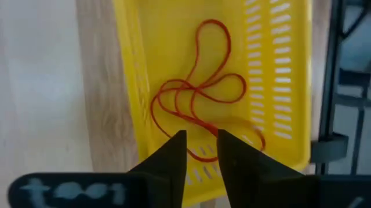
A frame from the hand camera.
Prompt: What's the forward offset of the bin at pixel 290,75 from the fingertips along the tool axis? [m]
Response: 0.031 metres

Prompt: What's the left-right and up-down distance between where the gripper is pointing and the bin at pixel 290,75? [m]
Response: Right: 0.060 metres / up: 0.032 metres

